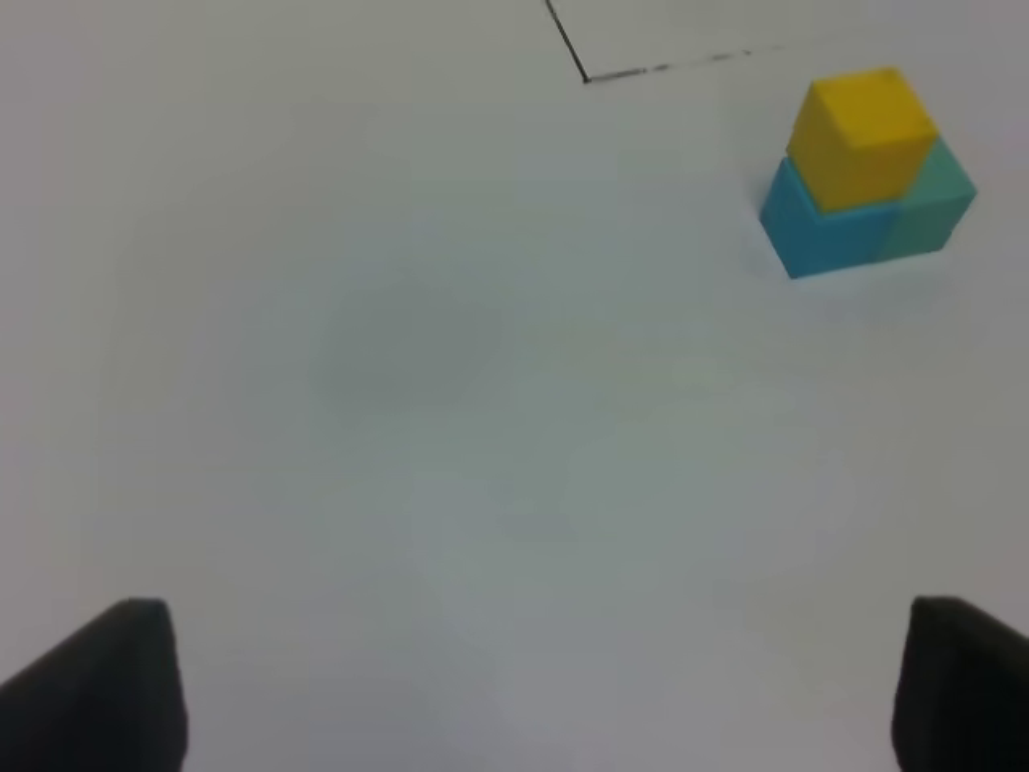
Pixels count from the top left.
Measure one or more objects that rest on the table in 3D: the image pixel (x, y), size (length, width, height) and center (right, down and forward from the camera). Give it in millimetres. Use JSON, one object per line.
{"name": "blue cube", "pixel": [806, 240], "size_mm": [57, 32, 35], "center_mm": [139, -69, 450]}

